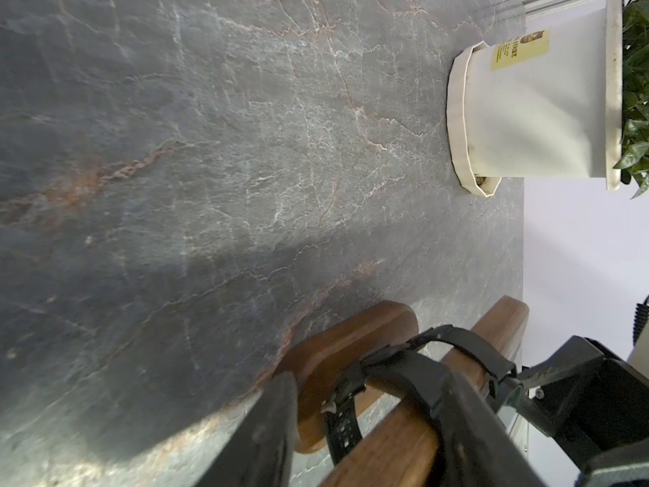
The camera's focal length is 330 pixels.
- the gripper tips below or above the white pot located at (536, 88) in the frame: below
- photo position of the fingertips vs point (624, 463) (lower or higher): higher
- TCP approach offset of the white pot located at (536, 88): 241 mm
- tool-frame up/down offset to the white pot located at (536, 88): up by 43 mm
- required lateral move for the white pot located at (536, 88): right
